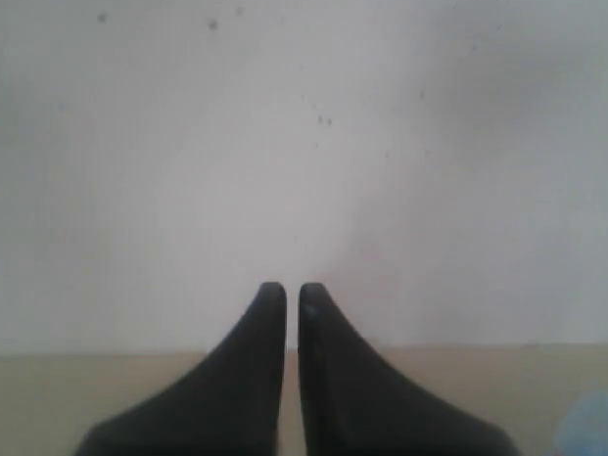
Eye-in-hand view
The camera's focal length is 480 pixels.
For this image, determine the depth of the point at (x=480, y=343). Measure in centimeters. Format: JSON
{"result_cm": 66.7}
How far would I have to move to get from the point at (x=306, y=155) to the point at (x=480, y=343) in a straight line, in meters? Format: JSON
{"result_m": 0.361}
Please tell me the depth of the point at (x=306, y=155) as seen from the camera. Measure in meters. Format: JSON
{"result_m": 0.530}
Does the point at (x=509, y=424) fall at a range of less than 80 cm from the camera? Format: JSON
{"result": true}
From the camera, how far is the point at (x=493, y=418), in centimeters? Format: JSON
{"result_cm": 58.9}
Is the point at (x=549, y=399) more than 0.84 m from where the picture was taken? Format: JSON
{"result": false}
